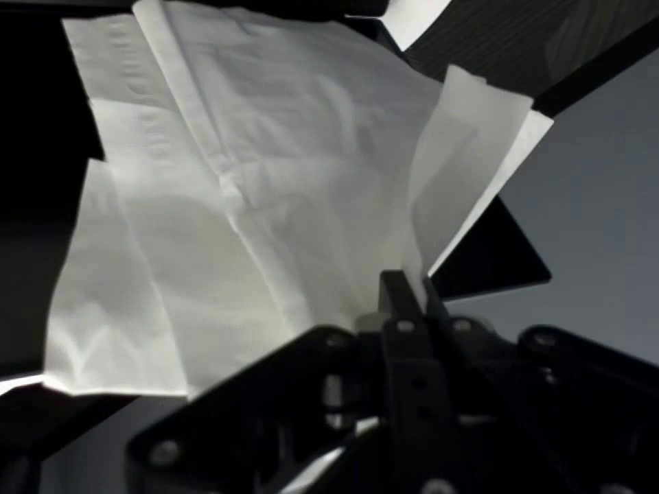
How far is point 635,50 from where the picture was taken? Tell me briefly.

It's 1.52 metres away.

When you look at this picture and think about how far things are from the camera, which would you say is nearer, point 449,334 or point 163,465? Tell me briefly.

Point 163,465 sits closer.

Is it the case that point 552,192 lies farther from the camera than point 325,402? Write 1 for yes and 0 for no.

1

